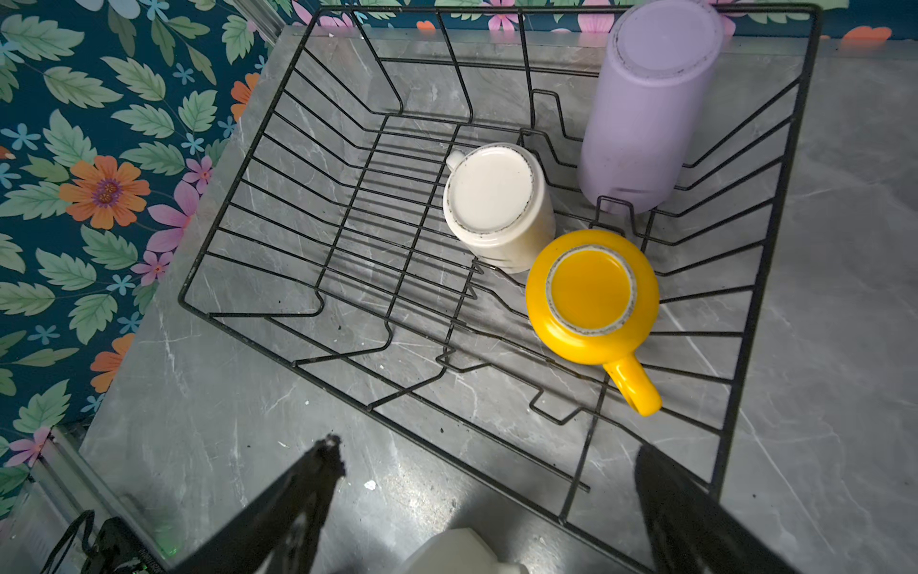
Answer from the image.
Prompt: Move the jaws to point at the cream mug at column 498, row 212: how far each way in centimetres?
Response: 1.7 centimetres right, then 2.0 centimetres up

Prompt: For alignment with the lilac tumbler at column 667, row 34, is a rightward move of the end effector required?
Response: yes

Prompt: Are the gripper and the glossy yellow mug at column 591, row 283 aligned to within 3 centimetres?
Response: no

Prompt: Looking at this wrist-camera photo, should the end effector go up or down to be pointed right at the lilac tumbler?
Response: up

Prompt: Robot self-check: advance 19 centimetres in gripper direction; still short of the glossy yellow mug at column 591, row 283?
Response: no

